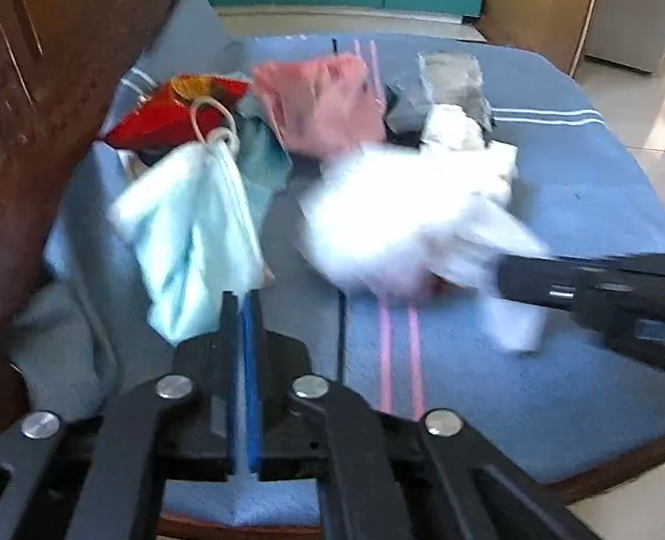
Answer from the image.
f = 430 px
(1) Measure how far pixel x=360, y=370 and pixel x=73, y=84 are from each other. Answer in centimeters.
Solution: 19 cm
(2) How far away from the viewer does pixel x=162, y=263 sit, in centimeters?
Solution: 14 cm
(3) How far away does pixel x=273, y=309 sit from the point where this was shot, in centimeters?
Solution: 20 cm
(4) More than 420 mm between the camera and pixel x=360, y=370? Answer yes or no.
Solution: no
